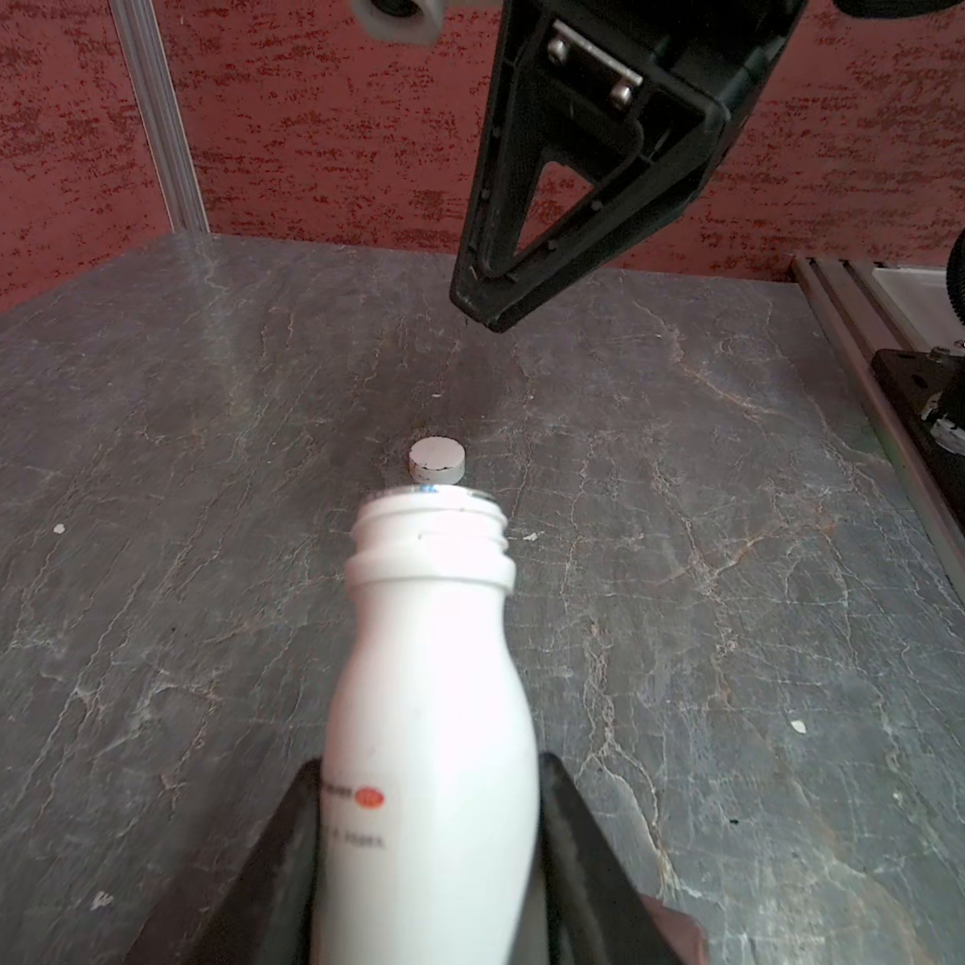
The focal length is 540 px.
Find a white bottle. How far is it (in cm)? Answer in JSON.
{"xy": [430, 778], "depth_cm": 7.2}
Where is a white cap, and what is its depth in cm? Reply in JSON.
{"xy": [436, 460], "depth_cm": 30.5}
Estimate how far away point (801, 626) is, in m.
0.230
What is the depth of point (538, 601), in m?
0.244
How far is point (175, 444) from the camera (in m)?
0.344
